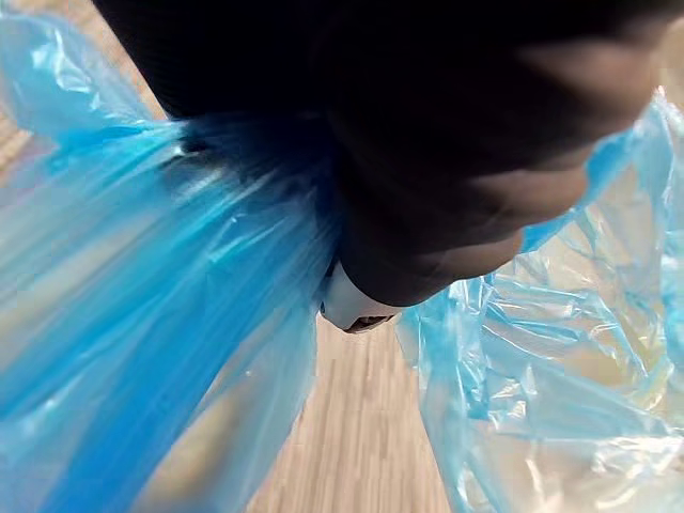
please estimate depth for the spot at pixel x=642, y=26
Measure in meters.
roughly 0.114 m

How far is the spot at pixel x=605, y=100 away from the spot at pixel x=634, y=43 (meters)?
roughly 0.021 m

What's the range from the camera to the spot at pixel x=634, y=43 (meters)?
roughly 0.120 m

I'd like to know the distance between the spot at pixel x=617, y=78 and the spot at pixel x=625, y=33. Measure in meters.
roughly 0.017 m

